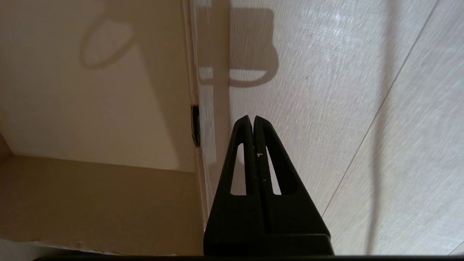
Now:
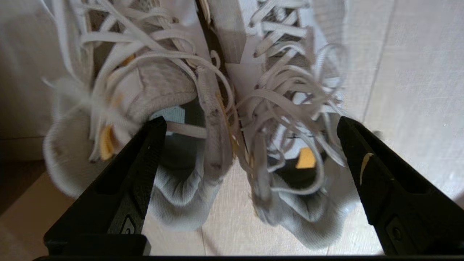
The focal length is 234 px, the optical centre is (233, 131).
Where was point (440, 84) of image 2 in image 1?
out of view
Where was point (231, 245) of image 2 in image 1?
[407, 135]
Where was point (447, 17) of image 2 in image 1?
out of view
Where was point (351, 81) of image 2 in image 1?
out of view
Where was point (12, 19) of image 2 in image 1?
out of view
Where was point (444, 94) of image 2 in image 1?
out of view
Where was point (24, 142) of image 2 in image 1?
out of view
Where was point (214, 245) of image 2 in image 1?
[385, 127]
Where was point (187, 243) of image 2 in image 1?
[352, 111]
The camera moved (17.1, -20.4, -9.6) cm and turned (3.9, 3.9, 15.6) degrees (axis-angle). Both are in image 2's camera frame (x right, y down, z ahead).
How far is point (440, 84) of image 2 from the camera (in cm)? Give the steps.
In image 1: out of view, so can't triangulate
Depth by eye: about 25.4 cm
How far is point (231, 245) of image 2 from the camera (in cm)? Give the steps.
In image 1: (407, 135)
Lens distortion: small
With the camera's turn undone = (407, 135) rotated by (-3.9, -3.9, -15.6) degrees = (380, 108)
Parallax in x = 380 - 231 = 149 px
Pixels from centre = 380 - 233 = 147 px
Depth = (focal length * move right - pixels from centre * move ahead) / parallax = (234 * 17.1 - 147 * (-9.6)) / 149 = (4001.4 - (-1411.2)) / 149 = 5412.6 / 149 = 36.3 cm
